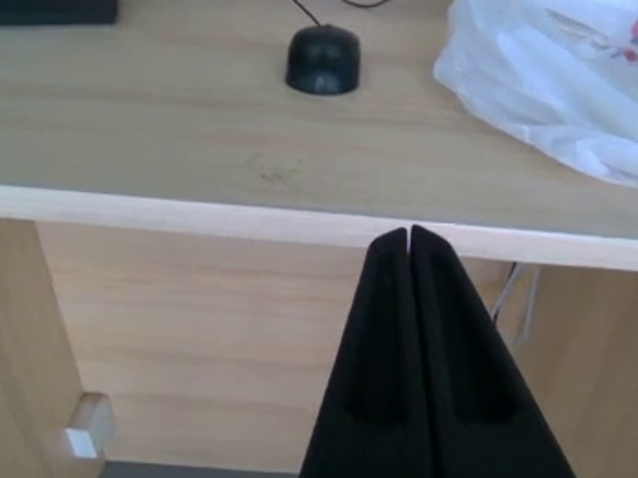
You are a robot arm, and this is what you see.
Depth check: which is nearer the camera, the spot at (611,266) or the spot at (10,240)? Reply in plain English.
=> Of the spot at (611,266) and the spot at (10,240), the one in front from the camera's view is the spot at (611,266).
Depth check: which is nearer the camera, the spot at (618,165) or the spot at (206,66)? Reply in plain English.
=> Of the spot at (618,165) and the spot at (206,66), the one in front from the camera's view is the spot at (618,165).
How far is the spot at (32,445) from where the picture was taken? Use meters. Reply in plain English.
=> Seen from the camera, the spot at (32,445) lies at a depth of 0.934 m.
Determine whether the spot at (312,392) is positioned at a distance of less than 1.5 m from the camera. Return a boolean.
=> true
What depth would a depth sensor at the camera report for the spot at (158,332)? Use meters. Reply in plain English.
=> The depth of the spot at (158,332) is 0.997 m.
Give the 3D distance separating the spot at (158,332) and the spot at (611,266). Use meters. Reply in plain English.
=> The segment joining the spot at (158,332) and the spot at (611,266) has a length of 0.843 m.
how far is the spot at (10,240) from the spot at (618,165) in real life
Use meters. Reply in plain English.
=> distance from the spot at (618,165) to the spot at (10,240) is roughly 0.775 m
